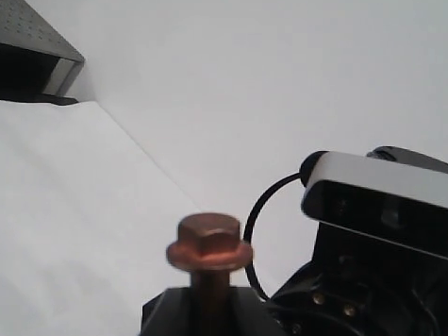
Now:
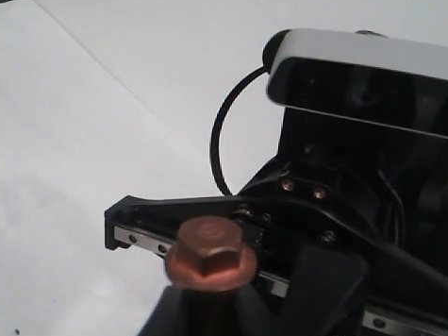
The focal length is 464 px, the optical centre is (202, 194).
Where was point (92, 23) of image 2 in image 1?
[147, 123]
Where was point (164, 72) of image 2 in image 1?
[210, 168]
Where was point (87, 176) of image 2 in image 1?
[131, 266]
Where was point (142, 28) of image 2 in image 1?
[192, 129]
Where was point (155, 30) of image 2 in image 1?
[203, 130]
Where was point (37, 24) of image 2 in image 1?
[97, 123]
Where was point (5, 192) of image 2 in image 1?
[54, 279]
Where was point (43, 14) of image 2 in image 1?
[104, 115]
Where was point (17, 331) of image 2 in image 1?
out of view
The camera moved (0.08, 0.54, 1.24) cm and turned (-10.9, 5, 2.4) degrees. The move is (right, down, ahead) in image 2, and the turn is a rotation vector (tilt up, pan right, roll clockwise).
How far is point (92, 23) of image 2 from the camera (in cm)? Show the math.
In image 1: (147, 123)
Lens distortion: small
Without the rotation = (147, 123) rotated by (10.9, -5, -2.4) degrees = (96, 30)
Disparity in y = 30 - 23 = 7 px, too small to triangulate
Depth ~ 72.1 cm
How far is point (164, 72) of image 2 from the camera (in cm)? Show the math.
In image 1: (210, 168)
Lens distortion: small
Without the rotation = (210, 168) rotated by (10.9, -5, -2.4) degrees = (166, 78)
Disparity in y = 78 - 72 = 6 px, too small to triangulate
Depth ~ 71.7 cm
